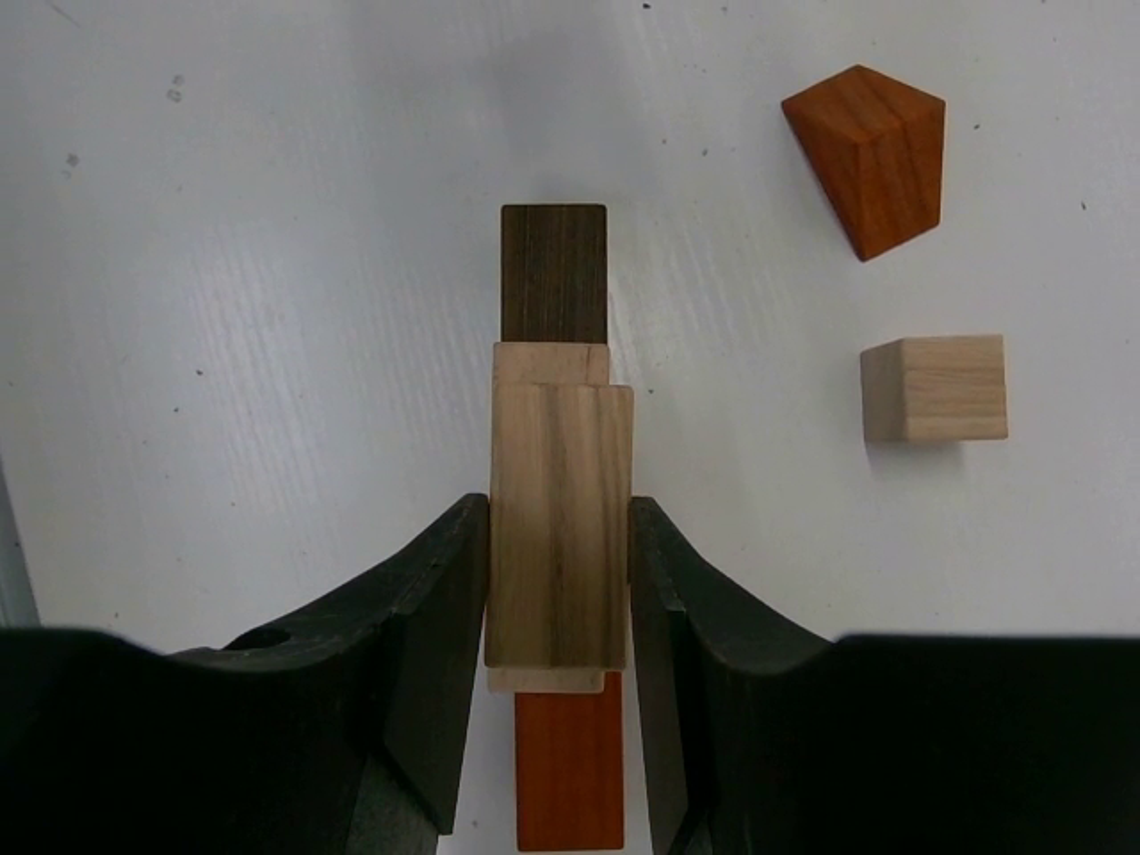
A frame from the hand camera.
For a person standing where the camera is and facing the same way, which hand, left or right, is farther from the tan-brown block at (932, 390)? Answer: Left
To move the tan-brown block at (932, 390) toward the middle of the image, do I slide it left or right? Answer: Left
